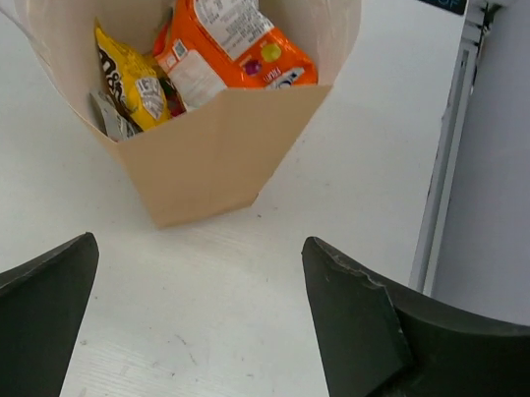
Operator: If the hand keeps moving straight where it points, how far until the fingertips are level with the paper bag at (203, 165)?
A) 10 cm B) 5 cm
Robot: A
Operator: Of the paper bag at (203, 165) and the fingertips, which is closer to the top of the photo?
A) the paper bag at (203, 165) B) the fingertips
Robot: A
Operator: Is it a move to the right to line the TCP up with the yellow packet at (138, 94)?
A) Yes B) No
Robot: B
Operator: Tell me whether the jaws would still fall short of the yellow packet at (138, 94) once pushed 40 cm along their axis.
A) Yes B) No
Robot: B
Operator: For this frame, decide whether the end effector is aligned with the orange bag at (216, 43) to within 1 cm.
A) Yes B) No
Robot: B
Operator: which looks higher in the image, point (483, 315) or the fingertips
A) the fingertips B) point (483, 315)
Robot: A
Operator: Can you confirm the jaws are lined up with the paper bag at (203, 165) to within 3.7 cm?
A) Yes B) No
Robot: B
